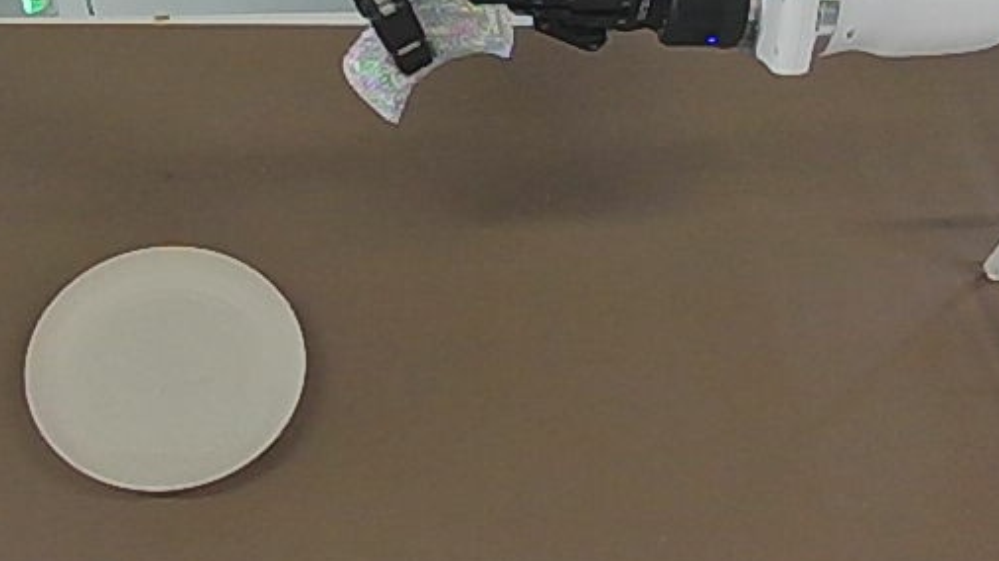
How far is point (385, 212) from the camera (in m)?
1.110
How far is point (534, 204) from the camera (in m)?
1.118
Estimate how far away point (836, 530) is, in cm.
93.3
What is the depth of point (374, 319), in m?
1.043
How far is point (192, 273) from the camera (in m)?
1.047
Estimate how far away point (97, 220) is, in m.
1.101
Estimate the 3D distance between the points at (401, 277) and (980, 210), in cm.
54.3
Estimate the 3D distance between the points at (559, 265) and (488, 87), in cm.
22.2
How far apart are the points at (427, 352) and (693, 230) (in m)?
0.283
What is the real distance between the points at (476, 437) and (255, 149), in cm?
35.6
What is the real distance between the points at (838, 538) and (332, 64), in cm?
52.8
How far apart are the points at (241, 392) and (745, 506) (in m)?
0.408
